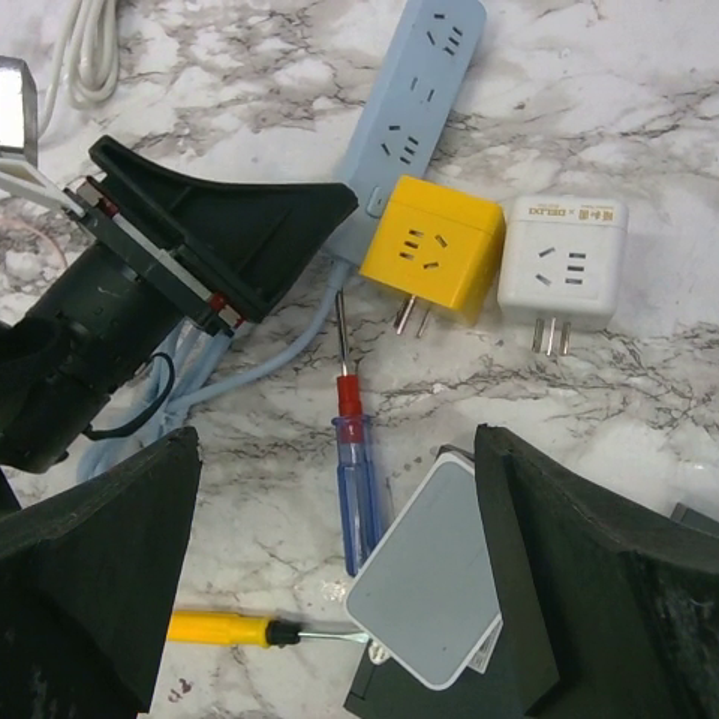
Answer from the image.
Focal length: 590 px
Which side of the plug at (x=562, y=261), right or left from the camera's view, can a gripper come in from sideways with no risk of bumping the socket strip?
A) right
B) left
A
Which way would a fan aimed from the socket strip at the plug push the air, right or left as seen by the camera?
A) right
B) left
A
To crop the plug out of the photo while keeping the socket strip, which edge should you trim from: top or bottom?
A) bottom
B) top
A
